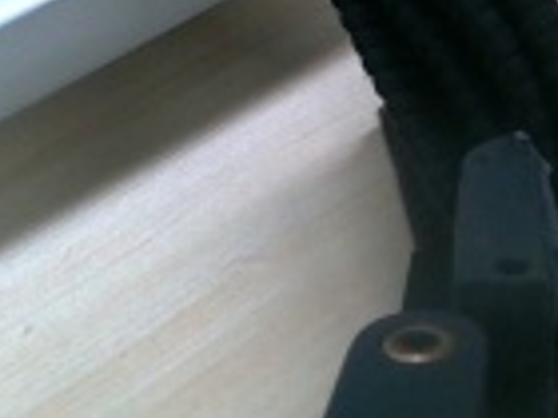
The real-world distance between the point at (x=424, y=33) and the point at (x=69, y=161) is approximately 11.5 cm.
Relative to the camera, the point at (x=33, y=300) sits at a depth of 21.1 cm.
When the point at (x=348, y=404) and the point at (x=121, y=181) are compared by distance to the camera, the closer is the point at (x=348, y=404).
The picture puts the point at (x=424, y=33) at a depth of 12.0 cm.
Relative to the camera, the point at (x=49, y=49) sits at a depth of 16.6 cm.
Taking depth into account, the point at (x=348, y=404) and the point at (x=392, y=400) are 0.3 cm apart.
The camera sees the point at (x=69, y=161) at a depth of 21.3 cm.
